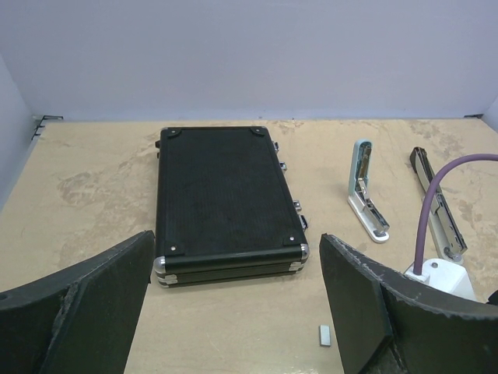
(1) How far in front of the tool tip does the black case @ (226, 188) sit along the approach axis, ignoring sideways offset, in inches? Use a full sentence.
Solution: Along the gripper's pointing direction, the black case @ (226, 188) lies ahead of the fingertips by 9.2 in.
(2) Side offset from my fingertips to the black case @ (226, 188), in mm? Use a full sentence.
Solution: The left/right displacement of the black case @ (226, 188) relative to the tool tip is 32 mm left.
